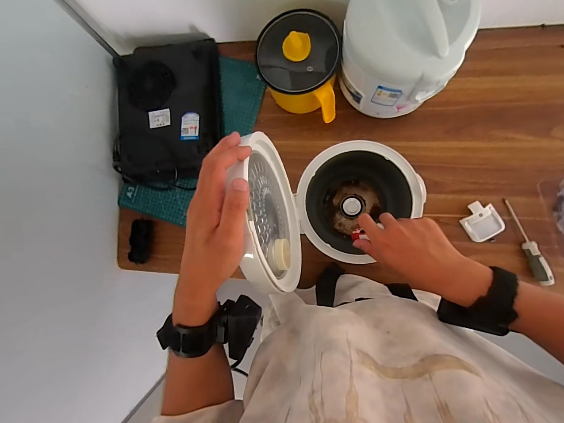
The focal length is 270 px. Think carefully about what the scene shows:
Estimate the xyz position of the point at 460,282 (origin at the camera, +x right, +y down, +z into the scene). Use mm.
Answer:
(204, 80, 308)

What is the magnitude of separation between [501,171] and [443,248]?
1.361ft

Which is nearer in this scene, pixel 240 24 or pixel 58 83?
pixel 58 83

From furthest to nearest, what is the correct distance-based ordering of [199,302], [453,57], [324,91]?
1. [324,91]
2. [453,57]
3. [199,302]

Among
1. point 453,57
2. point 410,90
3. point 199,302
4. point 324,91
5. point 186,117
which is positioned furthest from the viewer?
point 186,117

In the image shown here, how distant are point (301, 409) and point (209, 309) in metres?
0.120

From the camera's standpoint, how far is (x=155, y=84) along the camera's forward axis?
2.173ft

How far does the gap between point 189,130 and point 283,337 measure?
1.692 ft

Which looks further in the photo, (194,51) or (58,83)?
(194,51)

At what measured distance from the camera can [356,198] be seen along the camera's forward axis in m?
0.551

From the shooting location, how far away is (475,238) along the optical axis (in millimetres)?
578

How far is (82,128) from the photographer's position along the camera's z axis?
2.026 feet

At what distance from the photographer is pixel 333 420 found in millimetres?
192

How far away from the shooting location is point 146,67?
668 millimetres

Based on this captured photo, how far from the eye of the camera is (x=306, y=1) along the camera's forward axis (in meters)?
0.572

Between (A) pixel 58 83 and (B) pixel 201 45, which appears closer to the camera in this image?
(A) pixel 58 83

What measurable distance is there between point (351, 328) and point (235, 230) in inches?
6.39

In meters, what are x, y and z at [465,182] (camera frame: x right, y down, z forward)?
(0.415, -0.066, 0.609)

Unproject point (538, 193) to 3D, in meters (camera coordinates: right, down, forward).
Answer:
(0.551, -0.039, 0.580)

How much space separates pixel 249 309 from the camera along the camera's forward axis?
283mm

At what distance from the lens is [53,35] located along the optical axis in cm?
56.3

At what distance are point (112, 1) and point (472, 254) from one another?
3.215 feet

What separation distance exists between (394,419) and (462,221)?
0.508 m
